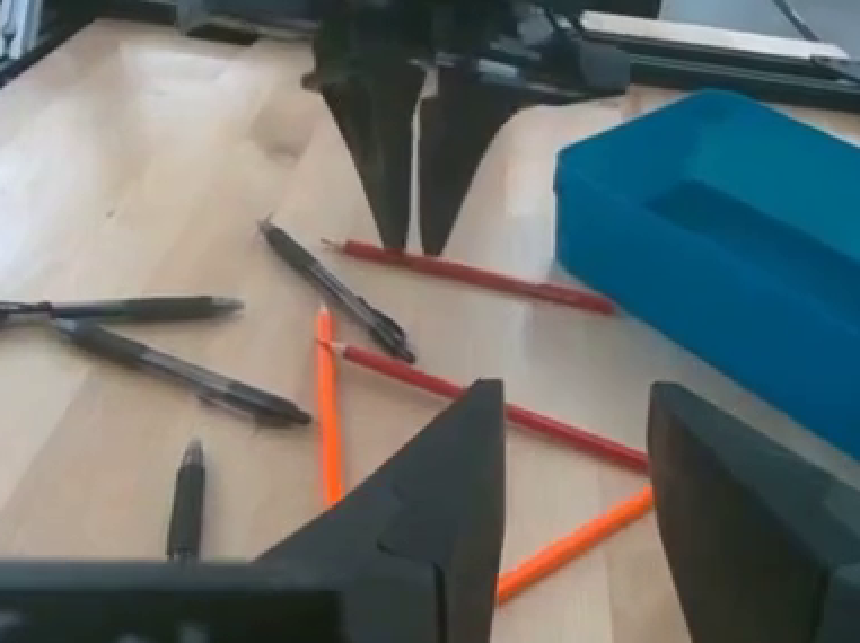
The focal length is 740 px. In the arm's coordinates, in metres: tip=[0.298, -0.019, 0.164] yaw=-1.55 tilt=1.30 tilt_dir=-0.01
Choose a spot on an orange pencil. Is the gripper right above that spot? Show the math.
Orange pencil: pixel (630, 511)
Where the gripper would land: below the picture
Offset right in the picture ≈ 0.068 m
Offset up in the picture ≈ 0.124 m
Picture right, in the arm's axes = (cos(yaw), sin(yaw)) = (cos(-1.55), sin(-1.55)) = (0.021, -1.000)
Picture up, in the arm's axes = (-sin(yaw), cos(yaw)) = (1.000, 0.021)
Move = offset right × picture right + offset up × picture up = 0.068 × (0.021, -1.000) + 0.124 × (1.000, 0.021) = (0.125, -0.065) m
Target = tip + move = (0.298, -0.019) + (0.125, -0.065) = (0.423, -0.084) m
Distance to move = √(0.125² + (-0.065)²) = 0.141 m
Lined up (within 0.02 m)? 0.141 ≥ 0.02, so no
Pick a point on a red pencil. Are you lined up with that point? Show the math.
Red pencil: pixel (581, 438)
Where the gripper would land: below the picture
Offset right in the picture ≈ 0.049 m
Offset up in the picture ≈ 0.161 m
Picture right, in the arm's axes = (cos(yaw), sin(yaw)) = (cos(-1.55), sin(-1.55)) = (0.021, -1.000)
Picture up, in the arm's axes = (-sin(yaw), cos(yaw)) = (1.000, 0.021)
Move = offset right × picture right + offset up × picture up = 0.049 × (0.021, -1.000) + 0.161 × (1.000, 0.021) = (0.162, -0.046) m
Target = tip + move = (0.298, -0.019) + (0.162, -0.046) = (0.460, -0.065) m
Distance to move = √(0.162² + (-0.046)²) = 0.168 m
Lined up (within 0.02 m)? 0.168 ≥ 0.02, so no
